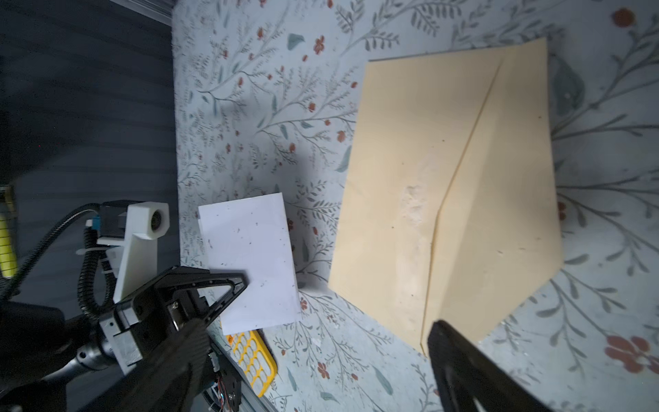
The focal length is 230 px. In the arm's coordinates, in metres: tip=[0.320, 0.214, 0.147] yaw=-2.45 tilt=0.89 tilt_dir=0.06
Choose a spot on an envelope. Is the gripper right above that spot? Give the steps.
Envelope: pixel (447, 249)
Going straight down, the gripper lands at: (428, 268)
Error right in the picture ≈ 0.014 m
Error up in the picture ≈ 0.016 m
Picture right, in the arm's axes = (cos(yaw), sin(yaw)) = (cos(-2.45), sin(-2.45)) = (-0.770, -0.638)
Picture up, in the arm's axes = (-sin(yaw), cos(yaw)) = (0.638, -0.770)
Move = error right × picture right + error up × picture up = 0.014 × (-0.770, -0.638) + 0.016 × (0.638, -0.770) = (-0.001, -0.021) m
Target = tip + move = (0.320, 0.214) + (-0.001, -0.021) = (0.319, 0.193) m
Length of the move = √((-0.001)² + (-0.021)²) = 0.021 m
Lined up (within 0.02 m)? 0.021 ≥ 0.02, so no
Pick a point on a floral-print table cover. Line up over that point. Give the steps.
Floral-print table cover: pixel (271, 60)
Going straight down, the gripper lands at: (428, 268)
Error right in the picture ≈ -0.196 m
Error up in the picture ≈ 0.231 m
Picture right, in the arm's axes = (cos(yaw), sin(yaw)) = (cos(-2.45), sin(-2.45)) = (-0.770, -0.638)
Picture up, in the arm's axes = (-sin(yaw), cos(yaw)) = (0.638, -0.770)
Move = error right × picture right + error up × picture up = -0.196 × (-0.770, -0.638) + 0.231 × (0.638, -0.770) = (0.298, -0.053) m
Target = tip + move = (0.320, 0.214) + (0.298, -0.053) = (0.618, 0.161) m
Length of the move = √(0.298² + (-0.053)²) = 0.303 m
Lined up before the move (within 0.02 m)? 0.303 ≥ 0.02, so no
